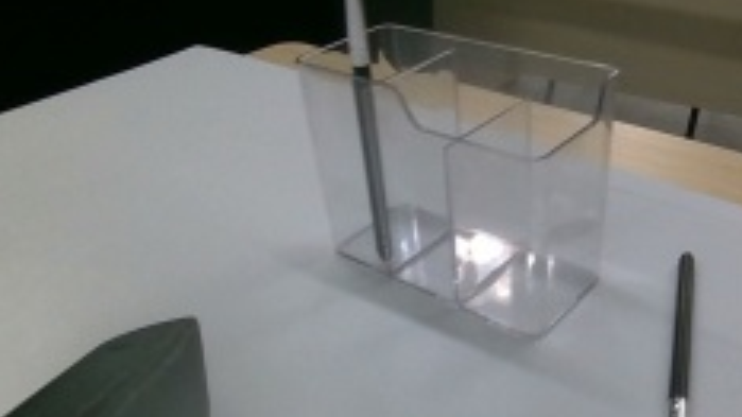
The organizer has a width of 13 centimetres.
